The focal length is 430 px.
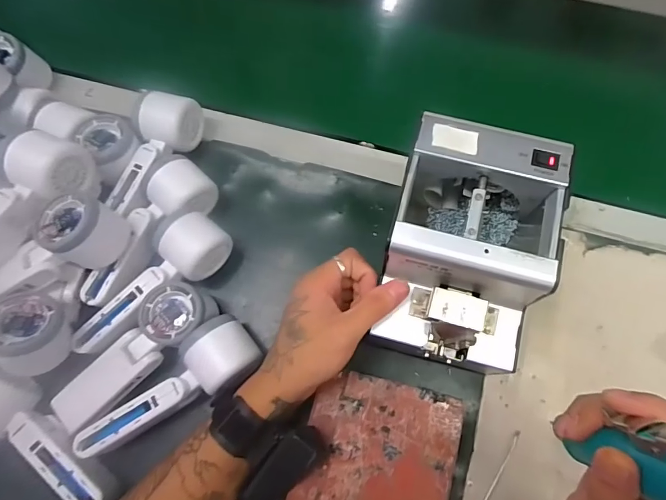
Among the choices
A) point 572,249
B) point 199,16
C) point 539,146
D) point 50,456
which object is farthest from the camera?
point 199,16

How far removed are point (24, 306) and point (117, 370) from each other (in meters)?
0.09

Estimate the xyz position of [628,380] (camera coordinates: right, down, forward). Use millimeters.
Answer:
(289, 127, 402)

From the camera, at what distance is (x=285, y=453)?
0.34 m

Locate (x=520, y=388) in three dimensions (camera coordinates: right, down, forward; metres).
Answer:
(0.183, 0.135, 0.410)

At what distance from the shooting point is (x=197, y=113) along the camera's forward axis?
19.37 inches

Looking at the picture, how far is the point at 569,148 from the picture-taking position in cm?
32.4

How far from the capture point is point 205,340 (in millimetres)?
390

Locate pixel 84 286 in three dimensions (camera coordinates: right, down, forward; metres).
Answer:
(-0.235, 0.035, 0.434)

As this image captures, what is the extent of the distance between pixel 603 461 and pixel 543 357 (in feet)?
0.69

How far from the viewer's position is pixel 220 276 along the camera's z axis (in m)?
0.47

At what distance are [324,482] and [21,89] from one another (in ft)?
1.65

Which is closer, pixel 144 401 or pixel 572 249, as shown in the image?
pixel 144 401

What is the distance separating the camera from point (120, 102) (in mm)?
557

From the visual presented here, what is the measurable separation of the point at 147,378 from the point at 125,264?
0.11 m

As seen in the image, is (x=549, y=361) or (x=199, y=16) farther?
(x=199, y=16)

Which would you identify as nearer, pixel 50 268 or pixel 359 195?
pixel 50 268

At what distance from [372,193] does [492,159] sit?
172 millimetres

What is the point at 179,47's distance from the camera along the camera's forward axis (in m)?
1.15

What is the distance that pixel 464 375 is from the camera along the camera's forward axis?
0.42 m

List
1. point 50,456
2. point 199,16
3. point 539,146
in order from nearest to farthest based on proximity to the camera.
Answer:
point 539,146
point 50,456
point 199,16

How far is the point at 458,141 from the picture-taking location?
33.5 cm

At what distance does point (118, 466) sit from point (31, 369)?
120mm
